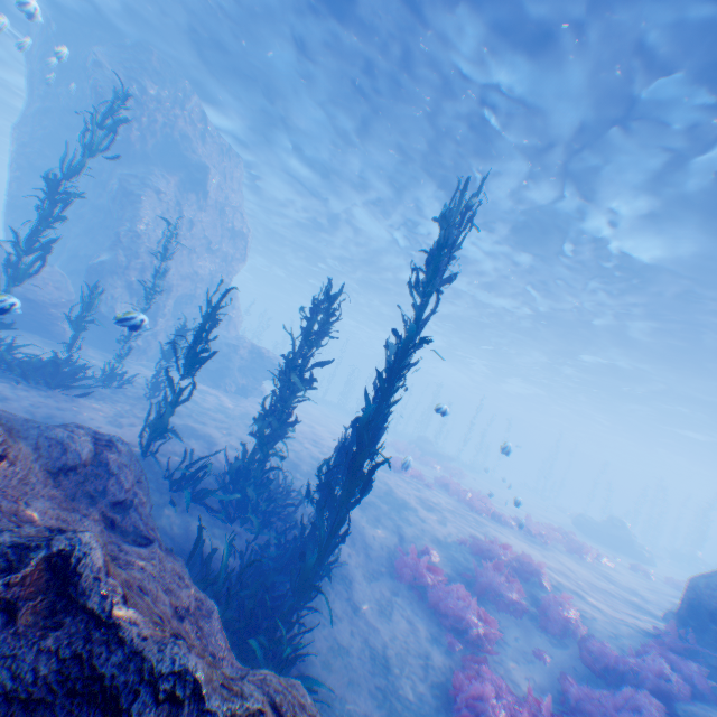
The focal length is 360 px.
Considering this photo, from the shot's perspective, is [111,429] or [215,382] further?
[215,382]

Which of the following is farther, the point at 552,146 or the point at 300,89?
the point at 300,89

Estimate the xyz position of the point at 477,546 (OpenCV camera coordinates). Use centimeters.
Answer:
(382, 602, 1149)

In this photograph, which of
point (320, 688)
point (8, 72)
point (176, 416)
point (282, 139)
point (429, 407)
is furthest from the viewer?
point (429, 407)

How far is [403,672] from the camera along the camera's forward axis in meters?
6.57

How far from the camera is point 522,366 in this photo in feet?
129

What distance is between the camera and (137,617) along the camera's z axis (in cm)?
249

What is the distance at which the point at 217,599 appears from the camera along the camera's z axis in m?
5.67

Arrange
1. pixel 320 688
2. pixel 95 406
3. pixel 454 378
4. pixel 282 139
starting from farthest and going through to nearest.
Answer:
pixel 454 378, pixel 282 139, pixel 95 406, pixel 320 688

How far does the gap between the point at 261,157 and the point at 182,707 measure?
2277cm

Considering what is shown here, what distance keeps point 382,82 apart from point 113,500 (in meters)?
13.9

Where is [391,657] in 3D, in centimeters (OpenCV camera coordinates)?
(63, 569, 683)

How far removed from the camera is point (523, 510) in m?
25.2

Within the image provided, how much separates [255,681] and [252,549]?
186 inches

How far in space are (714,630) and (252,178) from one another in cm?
2748

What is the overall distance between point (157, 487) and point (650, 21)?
14.2m

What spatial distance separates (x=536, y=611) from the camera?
9633 millimetres

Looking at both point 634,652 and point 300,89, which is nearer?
point 634,652

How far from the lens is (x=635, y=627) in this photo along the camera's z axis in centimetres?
951

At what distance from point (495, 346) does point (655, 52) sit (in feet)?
97.1

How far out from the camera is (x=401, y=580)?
916 cm

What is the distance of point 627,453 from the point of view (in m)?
66.7

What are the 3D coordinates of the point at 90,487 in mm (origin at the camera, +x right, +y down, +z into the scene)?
(-3327, 1604, 4445)
